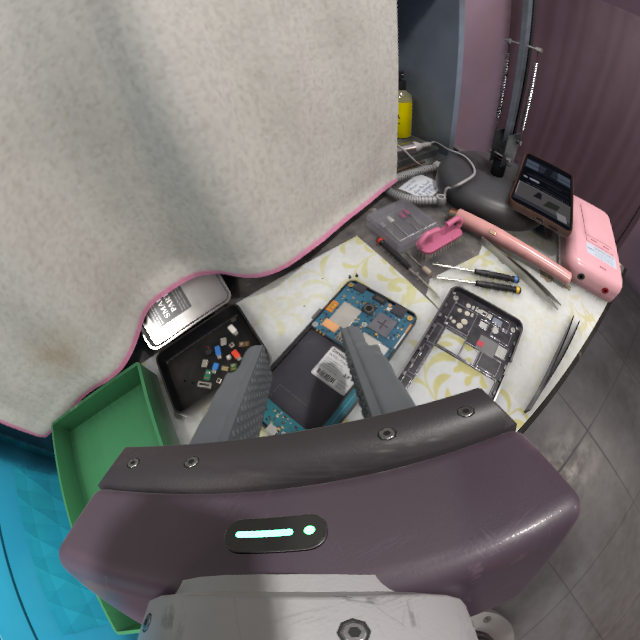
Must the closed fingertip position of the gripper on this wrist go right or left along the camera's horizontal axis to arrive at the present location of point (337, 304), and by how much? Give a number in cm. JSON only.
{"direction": "right", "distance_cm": 2.3}

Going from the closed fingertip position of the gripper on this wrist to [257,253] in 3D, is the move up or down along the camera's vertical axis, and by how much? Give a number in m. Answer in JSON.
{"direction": "up", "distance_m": 0.073}

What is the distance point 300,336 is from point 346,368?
0.045 metres

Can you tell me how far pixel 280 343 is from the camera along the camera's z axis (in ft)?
0.768

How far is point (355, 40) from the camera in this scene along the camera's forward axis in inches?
6.06

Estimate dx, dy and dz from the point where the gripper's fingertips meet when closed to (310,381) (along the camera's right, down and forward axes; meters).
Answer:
(0.002, 0.024, 0.028)

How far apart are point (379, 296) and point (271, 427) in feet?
0.438

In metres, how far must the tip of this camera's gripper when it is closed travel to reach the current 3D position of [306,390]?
0.038

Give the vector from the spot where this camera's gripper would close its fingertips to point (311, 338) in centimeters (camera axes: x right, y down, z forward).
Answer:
(0.2, -0.7, 4.6)

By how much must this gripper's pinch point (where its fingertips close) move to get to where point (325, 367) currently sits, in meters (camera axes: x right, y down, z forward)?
(0.013, 0.014, 0.032)

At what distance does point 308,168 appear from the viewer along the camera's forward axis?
0.216 m

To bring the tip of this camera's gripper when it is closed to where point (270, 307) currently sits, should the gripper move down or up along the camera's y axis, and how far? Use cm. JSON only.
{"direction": "up", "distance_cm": 3.2}

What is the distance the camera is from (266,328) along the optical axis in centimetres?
24.3

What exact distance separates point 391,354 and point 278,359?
0.085 metres

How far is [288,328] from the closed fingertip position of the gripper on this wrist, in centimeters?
6.0

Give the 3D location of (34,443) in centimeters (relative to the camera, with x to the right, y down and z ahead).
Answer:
(-59.6, 25.8, 36.5)

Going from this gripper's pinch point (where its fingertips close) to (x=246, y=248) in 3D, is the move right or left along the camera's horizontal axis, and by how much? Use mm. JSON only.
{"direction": "left", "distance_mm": 47}

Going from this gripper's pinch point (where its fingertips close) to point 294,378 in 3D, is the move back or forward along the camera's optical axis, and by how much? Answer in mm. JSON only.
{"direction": "forward", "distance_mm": 30}

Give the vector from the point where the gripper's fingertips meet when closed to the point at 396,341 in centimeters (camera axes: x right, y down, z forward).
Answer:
(6.7, -0.5, 3.3)

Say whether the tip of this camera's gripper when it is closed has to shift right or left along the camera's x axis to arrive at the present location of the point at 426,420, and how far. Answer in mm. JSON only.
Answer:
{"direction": "right", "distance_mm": 35}
